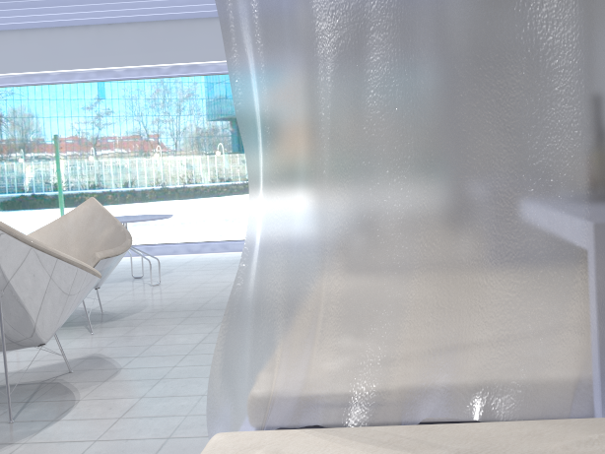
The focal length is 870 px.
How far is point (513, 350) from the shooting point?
1.79 meters

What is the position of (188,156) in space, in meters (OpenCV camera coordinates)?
(-1.42, -0.89, 10.97)

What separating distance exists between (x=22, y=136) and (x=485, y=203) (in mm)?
10230

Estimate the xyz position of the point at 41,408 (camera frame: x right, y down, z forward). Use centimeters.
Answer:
(-102, 71, 351)

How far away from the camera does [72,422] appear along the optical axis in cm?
327

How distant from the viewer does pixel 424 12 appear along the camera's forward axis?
1.73 metres

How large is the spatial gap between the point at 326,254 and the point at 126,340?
10.5ft

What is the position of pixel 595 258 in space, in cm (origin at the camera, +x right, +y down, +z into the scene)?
(58, 6, 170)

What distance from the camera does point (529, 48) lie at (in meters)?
1.72

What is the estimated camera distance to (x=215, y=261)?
8499mm

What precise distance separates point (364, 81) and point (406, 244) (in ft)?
1.13

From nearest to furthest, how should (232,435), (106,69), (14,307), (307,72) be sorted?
(232,435), (307,72), (14,307), (106,69)

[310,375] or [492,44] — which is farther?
[310,375]

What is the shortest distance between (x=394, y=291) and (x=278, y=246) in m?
0.25

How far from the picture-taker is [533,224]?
176 centimetres

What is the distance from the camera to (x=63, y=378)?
13.1 feet

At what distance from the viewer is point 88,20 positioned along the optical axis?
9132 millimetres

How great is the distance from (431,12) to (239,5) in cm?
40

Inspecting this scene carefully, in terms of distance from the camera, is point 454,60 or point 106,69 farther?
point 106,69

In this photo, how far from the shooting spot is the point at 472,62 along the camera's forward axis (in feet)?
5.72

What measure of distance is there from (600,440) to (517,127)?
2.10 ft

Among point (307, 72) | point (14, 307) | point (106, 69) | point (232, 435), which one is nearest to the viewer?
point (232, 435)

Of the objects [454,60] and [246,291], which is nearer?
[454,60]
